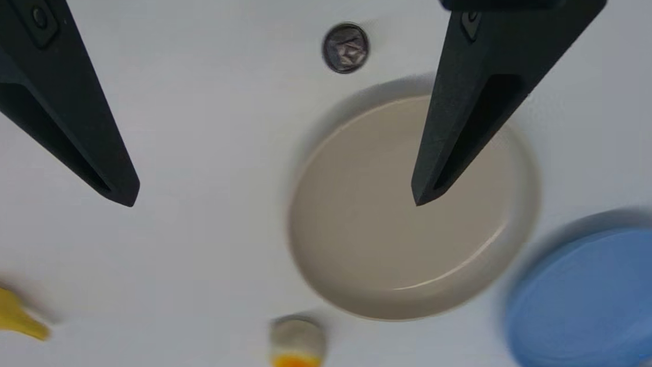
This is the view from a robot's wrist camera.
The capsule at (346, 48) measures 1.4 in across.
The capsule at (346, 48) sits 10.7 in from the camera.
